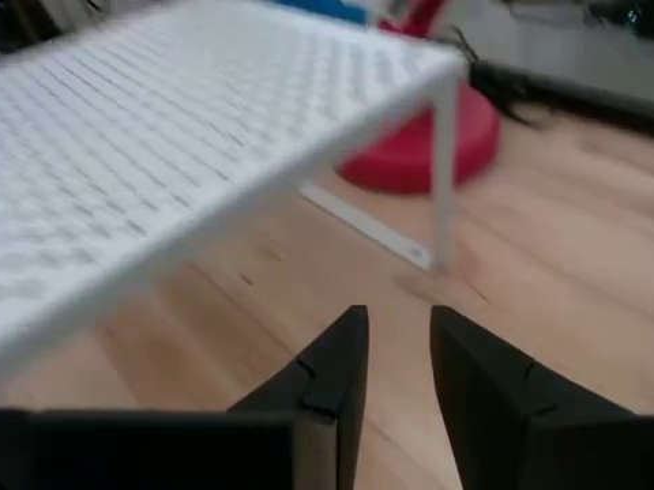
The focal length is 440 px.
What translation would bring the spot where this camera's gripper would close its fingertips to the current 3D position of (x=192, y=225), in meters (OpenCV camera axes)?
(-0.059, -0.025, 0.031)

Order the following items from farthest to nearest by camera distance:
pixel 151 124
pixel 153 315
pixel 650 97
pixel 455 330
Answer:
pixel 650 97 → pixel 153 315 → pixel 151 124 → pixel 455 330

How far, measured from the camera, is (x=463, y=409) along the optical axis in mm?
80

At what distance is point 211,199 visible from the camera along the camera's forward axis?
14.6cm

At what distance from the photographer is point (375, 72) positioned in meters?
0.193

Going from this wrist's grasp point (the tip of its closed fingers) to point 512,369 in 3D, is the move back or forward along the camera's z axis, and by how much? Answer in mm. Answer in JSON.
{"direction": "back", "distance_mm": 39}

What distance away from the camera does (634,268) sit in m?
0.259

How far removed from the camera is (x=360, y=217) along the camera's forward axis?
332 mm

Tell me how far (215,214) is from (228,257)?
187 mm

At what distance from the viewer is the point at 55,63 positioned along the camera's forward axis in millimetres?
261

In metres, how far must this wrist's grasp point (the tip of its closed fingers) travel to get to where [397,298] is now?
0.169

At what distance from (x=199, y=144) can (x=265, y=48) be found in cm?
8.9

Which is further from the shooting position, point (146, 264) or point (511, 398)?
point (146, 264)

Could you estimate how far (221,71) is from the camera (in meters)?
0.218

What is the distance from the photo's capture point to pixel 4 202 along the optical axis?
0.539 ft

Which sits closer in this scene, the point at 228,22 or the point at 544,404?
the point at 544,404

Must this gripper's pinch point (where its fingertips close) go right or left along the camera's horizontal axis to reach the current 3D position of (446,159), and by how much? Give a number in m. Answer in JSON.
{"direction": "right", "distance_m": 0.044}

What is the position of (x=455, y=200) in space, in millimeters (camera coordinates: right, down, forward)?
(97, -33, 330)

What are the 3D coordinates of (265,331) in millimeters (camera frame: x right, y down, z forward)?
(-37, 53, 274)

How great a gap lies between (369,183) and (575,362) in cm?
19.2

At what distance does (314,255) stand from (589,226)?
0.621 ft

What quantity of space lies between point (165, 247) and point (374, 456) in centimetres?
14.5

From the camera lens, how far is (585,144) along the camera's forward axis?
350 millimetres

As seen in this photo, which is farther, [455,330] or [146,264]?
[146,264]

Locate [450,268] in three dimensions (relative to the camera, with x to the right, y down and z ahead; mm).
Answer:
(80, 16, 285)

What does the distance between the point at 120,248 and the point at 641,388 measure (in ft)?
0.791

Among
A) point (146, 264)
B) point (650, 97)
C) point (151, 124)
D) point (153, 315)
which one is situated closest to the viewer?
point (146, 264)
